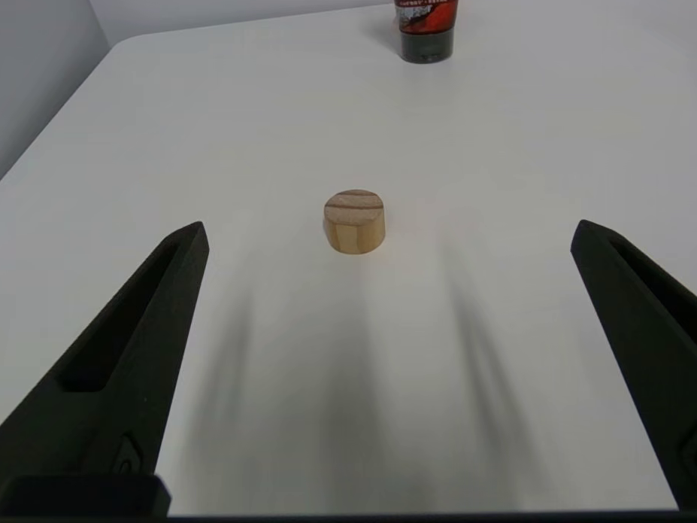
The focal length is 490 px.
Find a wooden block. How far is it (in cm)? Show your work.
Position in the image: (354, 211)
Endpoints: (352, 189), (356, 253)
Span in the image = √((356 - 352)² + (253 - 189)²) = 64 px
Physical span ≈ 3.5 cm
Depth = focal length · physical span / span in the image = 490 · 3.5 / 64 = 26.8 cm
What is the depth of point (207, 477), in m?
0.18
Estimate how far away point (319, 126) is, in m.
0.37
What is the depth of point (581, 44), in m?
0.43
